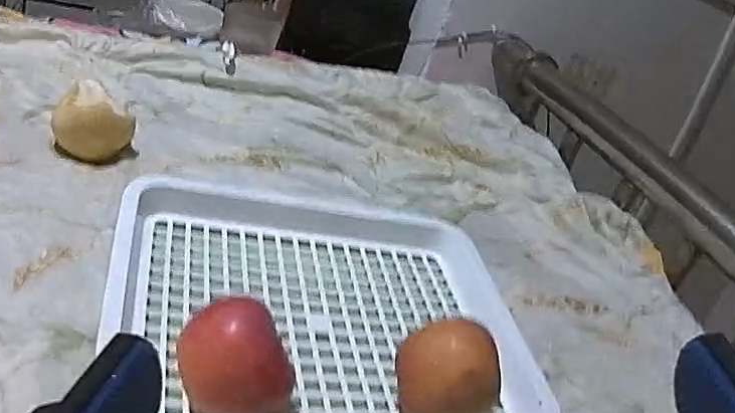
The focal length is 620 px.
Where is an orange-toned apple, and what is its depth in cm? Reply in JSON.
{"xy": [448, 371], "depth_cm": 36.9}
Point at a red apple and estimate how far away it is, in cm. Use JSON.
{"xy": [235, 359], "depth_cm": 31.1}
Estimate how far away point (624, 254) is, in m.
0.71
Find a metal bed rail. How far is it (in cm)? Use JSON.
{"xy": [721, 219], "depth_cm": 63.0}
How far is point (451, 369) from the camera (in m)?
0.37
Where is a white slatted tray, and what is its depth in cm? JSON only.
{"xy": [326, 208], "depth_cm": 54.7}
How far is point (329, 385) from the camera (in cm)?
40.7
